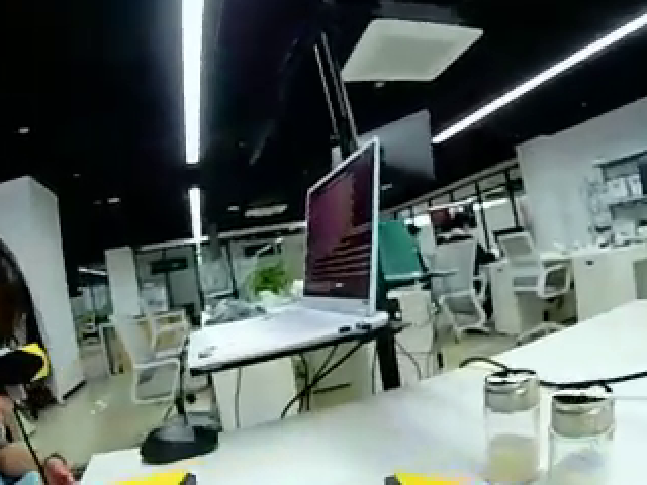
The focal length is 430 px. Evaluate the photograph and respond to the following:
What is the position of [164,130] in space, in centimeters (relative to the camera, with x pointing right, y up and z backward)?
(-166.3, 122.8, -421.8)

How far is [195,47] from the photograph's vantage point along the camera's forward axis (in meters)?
2.541

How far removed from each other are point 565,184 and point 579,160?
0.365 metres

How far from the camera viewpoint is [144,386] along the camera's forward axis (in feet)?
7.991

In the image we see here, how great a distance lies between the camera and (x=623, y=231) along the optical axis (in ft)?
13.590

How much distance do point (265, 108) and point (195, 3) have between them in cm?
183.1

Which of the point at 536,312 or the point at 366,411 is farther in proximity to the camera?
the point at 536,312

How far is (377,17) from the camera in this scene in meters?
2.684

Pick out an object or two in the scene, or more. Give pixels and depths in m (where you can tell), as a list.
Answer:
- lit screen (328, 257): 0.730 m
- black cable (633, 376)

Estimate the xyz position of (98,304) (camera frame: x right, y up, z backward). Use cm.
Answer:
(-293.4, -76.0, -496.5)

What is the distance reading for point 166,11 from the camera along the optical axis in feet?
8.119

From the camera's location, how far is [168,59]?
120.00 inches

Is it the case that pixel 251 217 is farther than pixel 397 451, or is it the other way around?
pixel 251 217

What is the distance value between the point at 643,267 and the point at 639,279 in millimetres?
137

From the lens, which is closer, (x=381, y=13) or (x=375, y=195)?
(x=375, y=195)

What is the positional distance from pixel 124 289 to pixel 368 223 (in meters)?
5.194

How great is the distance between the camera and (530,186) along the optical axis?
195.53 inches

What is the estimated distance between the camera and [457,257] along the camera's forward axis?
2868mm
